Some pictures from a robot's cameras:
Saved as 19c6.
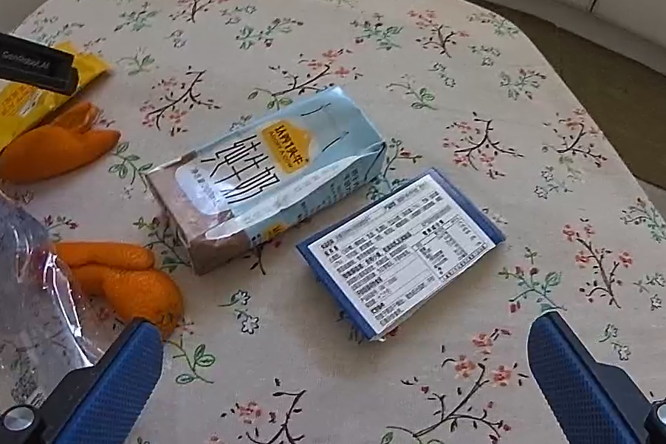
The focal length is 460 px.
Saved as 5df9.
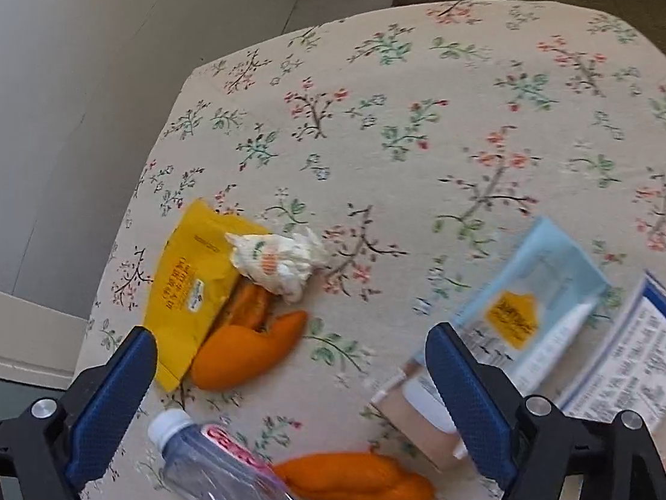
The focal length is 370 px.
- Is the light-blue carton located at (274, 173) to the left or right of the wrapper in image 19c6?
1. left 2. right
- 2
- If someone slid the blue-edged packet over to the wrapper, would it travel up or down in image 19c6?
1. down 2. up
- 2
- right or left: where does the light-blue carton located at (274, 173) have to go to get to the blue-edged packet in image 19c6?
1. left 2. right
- 2
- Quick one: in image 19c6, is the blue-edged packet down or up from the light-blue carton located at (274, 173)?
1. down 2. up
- 1
